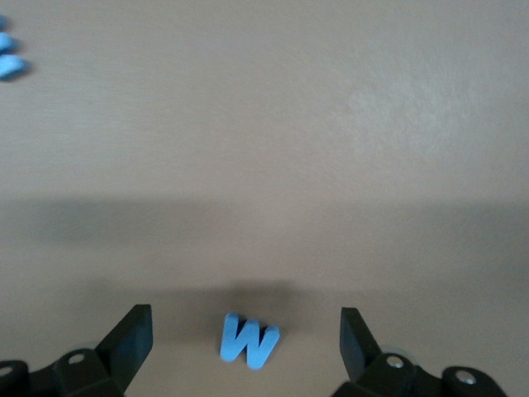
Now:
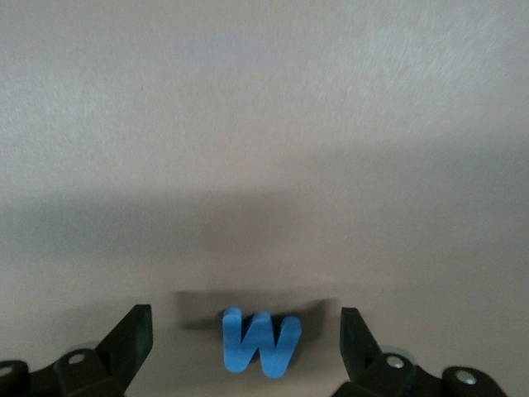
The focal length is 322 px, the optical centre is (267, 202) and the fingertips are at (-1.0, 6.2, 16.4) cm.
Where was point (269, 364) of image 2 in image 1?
[253, 358]
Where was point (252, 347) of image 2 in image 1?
[243, 343]
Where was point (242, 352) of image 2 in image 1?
[235, 346]
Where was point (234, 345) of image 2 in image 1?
[229, 340]
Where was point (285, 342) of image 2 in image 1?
[267, 343]
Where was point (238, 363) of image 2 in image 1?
[230, 354]
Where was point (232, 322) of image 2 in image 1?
[231, 324]
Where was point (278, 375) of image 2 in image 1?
[258, 366]
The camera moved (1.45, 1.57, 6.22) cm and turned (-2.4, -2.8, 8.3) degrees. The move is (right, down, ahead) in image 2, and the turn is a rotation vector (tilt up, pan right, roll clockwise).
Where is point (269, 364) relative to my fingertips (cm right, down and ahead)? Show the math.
Match in image 1: (253, 358)
Lens distortion: small
With the camera's turn undone = (253, 358) rotated by (2.4, 2.8, -8.3) degrees = (290, 341)
Disparity in y = 341 - 364 = -23 px
Pixels from centre = 341 - 202 = 139 px
Depth = (focal length * move down - pixels from centre * move ahead) / disparity = (322 * 1.57 - 139 * 6.22) / (-23) = (505.54 - 864.58) / (-23) = -359.04 / (-23) = 15.6 cm
Right of the camera = (x - centre x) * depth / focal length = (269 - 267) * 15.6 / 322 = 0.1 cm
Down from the camera = (y - centre y) * depth / focal length = (364 - 202) * 15.6 / 322 = 7.8 cm
From the fingertips = (right, down, depth) - fingertips = (0.1, 7.8, 15.6) - (-1.0, 6.2, 16.4) = (1.1, 1.6, -0.8) cm
Is that point where the fingertips would close? maybe
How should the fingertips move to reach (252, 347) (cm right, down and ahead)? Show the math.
Match in image 1: (243, 343)
Lens distortion: small
With the camera's turn undone = (243, 343) rotated by (2.4, 2.8, -8.3) degrees = (278, 328)
Disparity in x = 278 - 252 = 26 px
Pixels from centre = 278 - 267 = 11 px
Depth = (focal length * move right - pixels from centre * move ahead) / disparity = (322 * 1.45 - 11 * 6.22) / 26 = (466.9 - 68.42) / 26 = 398.48 / 26 = 15.3 cm
Right of the camera = (x - centre x) * depth / focal length = (252 - 267) * 15.3 / 322 = -0.7 cm
Down from the camera = (y - centre y) * depth / focal length = (347 - 202) * 15.3 / 322 = 6.9 cm
From the fingertips = (right, down, depth) - fingertips = (-0.7, 6.9, 15.3) - (-1.0, 6.2, 16.4) = (0.3, 0.7, -1.1) cm
Is that point where the fingertips would close? yes
